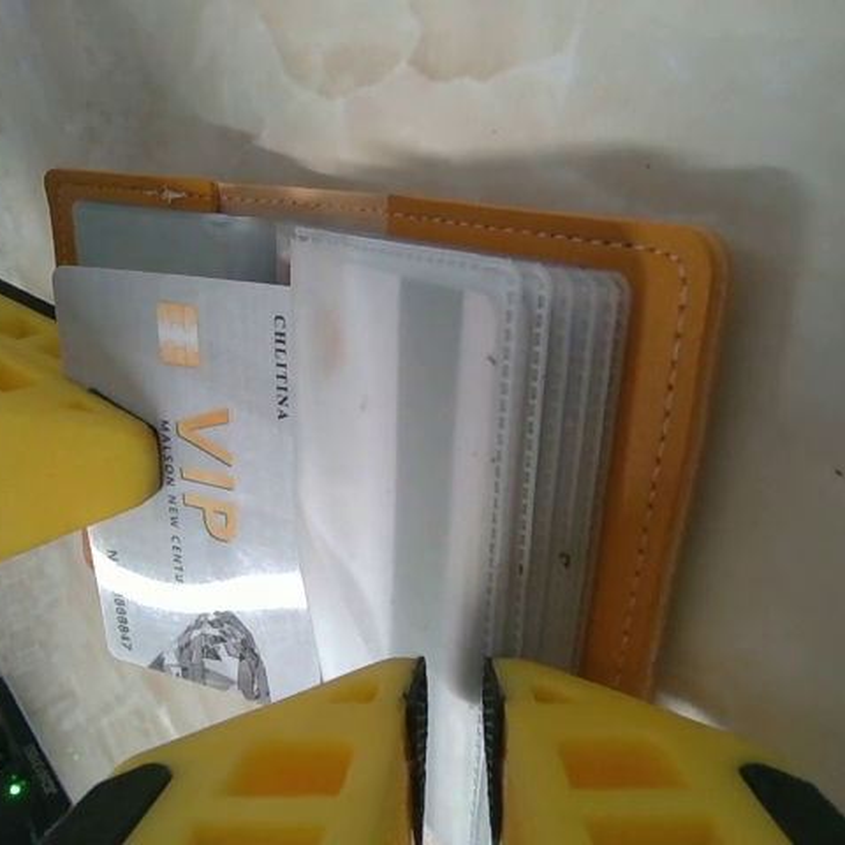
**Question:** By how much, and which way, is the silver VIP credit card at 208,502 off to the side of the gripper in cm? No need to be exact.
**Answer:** The lateral shift required before the jaws line up with the silver VIP credit card at 208,502 is 5 centimeters left.

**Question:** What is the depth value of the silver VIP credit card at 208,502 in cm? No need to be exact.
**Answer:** The silver VIP credit card at 208,502 is at a depth of 13 centimeters.

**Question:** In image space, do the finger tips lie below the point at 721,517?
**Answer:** Yes.

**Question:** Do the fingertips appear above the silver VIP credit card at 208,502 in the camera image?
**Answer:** No.

